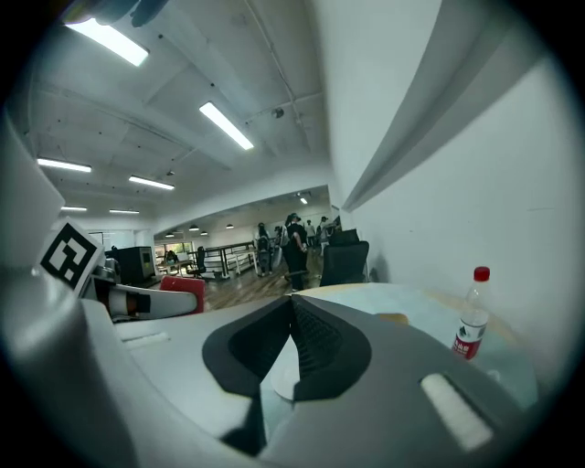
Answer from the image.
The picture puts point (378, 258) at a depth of 1.40 m.
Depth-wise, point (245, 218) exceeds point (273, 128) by 2.44 m.
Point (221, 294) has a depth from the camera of 2.66 m.
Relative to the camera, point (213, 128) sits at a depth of 2.12 m.
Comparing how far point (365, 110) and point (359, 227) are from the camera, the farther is point (359, 227).
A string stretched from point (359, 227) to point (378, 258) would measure 0.83 m.
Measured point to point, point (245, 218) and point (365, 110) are 4.67 m apart.
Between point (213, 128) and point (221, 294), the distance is 3.44 m.
